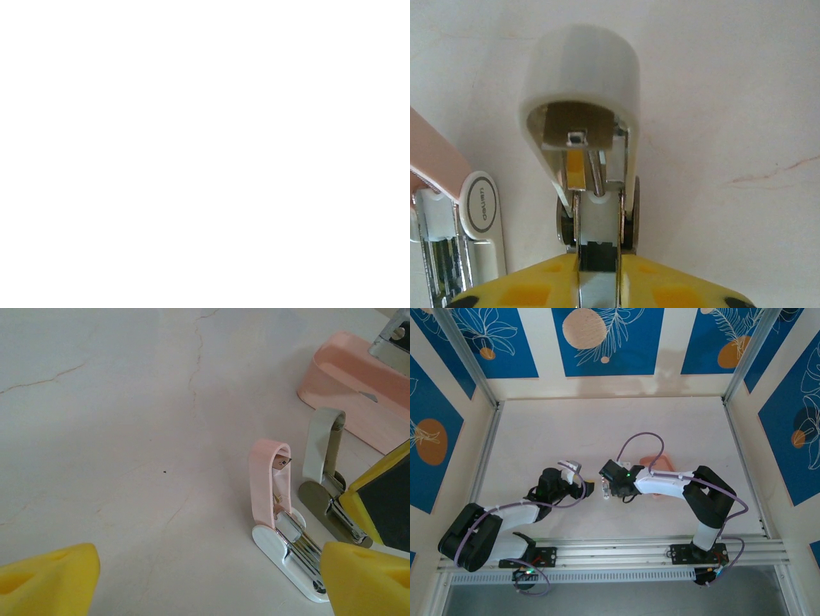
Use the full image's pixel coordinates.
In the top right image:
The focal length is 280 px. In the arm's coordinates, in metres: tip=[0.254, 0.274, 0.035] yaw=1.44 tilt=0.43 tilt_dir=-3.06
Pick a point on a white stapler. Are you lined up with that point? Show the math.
White stapler: at (580, 78)
Where the gripper would land: (600, 268)
Gap right in the picture ≈ 0.002 m
Gap up in the picture ≈ 0.050 m
Picture right, in the arm's axes = (cos(yaw), sin(yaw)) = (cos(1.44), sin(1.44)) = (0.130, 0.991)
Picture up, in the arm's axes = (-sin(yaw), cos(yaw)) = (-0.991, 0.130)
Move = gap right × picture right + gap up × picture up = 0.002 × (0.130, 0.991) + 0.050 × (-0.991, 0.130) = (-0.049, 0.008) m
Target = tip + move = (0.254, 0.274) + (-0.049, 0.008) = (0.205, 0.282) m
Distance to move = √((-0.049)² + 0.008²) = 0.050 m
Lined up (within 0.02 m)? 0.050 ≥ 0.02, so no
